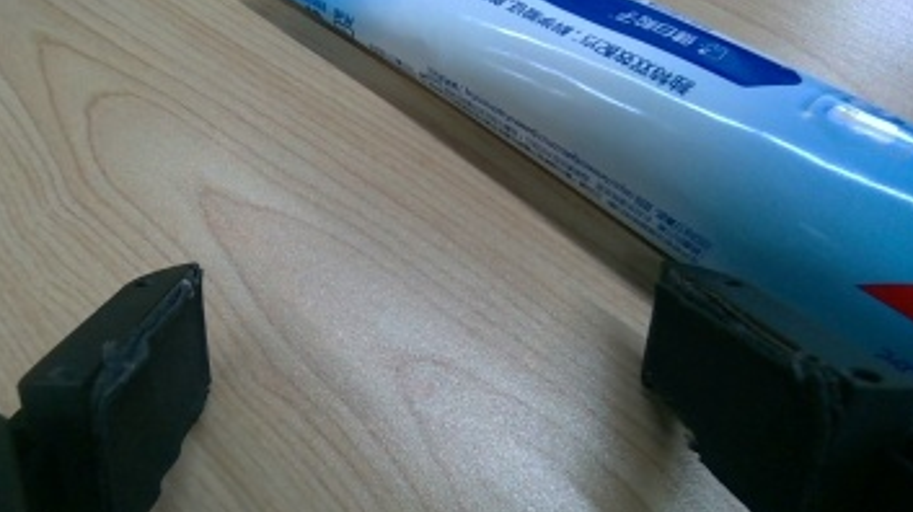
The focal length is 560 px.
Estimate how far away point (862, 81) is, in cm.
13.7
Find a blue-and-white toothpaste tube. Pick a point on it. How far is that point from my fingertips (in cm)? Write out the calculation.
Where the fingertips would meet: at (421, 293), depth: about 11.2 cm
Blue-and-white toothpaste tube: at (759, 171), depth: about 8.9 cm
Forward = object depth - fingertip depth = 8.9 - 11.2 = -2.3 cm
Right of the fingertips: about 5.2 cm
Down from the fingertips: about -2.1 cm
Straight-line distance = sqrt(forward^2 + right^2 + down^2) = sqrt((-2.3)^2 + 5.2^2 + (-2.1)^2) = 6.1 cm
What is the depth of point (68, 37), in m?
0.149
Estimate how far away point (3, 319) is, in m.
0.110
